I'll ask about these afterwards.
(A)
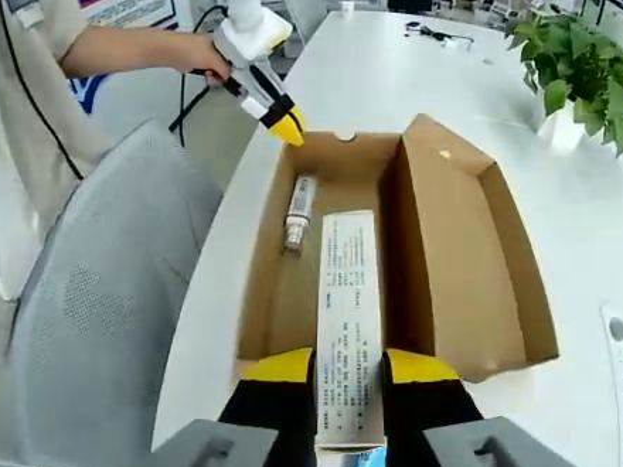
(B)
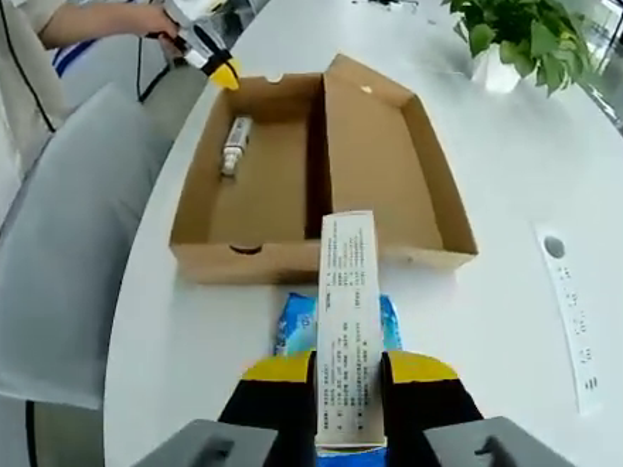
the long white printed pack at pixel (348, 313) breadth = 2.7 cm
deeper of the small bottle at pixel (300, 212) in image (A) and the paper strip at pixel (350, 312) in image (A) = the small bottle
